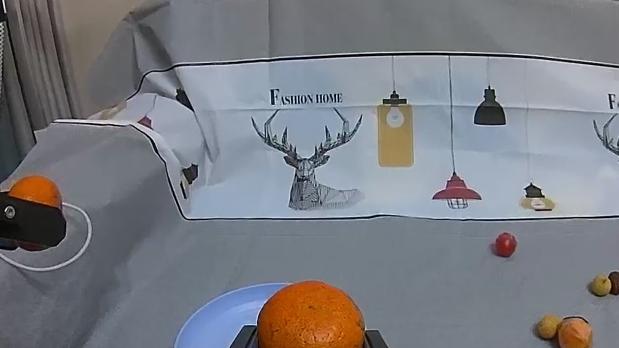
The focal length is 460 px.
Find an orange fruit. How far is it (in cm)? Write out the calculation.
Location: (311, 328)
Edge pixels: (257, 334), (364, 334)
Size in the image = 364 − 257 = 107 px
Real size ≈ 3.1 cm
Depth = focal length × real size / size in the image = 460 × 3.1 / 107 = 13.3 cm
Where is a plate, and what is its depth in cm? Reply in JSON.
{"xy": [215, 325], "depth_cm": 49.3}
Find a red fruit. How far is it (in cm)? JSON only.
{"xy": [506, 241], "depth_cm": 57.1}
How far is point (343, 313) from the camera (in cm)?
13.2
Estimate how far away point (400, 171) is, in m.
0.75
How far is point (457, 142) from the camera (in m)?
0.74
